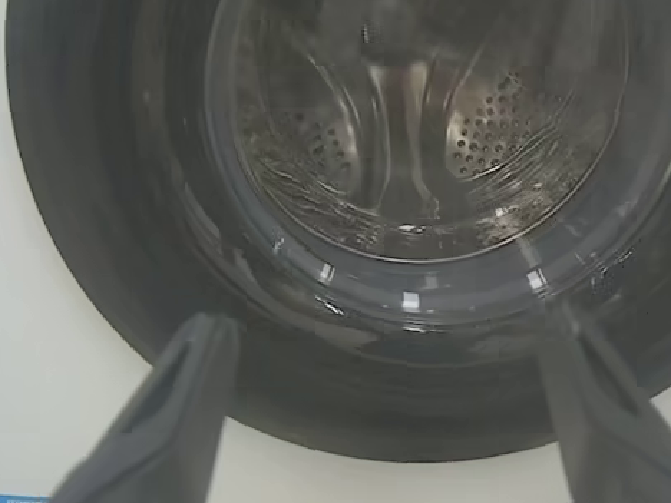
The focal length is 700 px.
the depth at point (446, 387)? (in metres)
0.485 m
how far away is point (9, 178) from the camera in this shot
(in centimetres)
42.8 cm
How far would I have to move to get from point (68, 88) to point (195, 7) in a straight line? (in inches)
3.2 in
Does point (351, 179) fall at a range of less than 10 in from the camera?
no
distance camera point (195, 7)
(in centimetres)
39.4 cm
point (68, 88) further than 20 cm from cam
yes
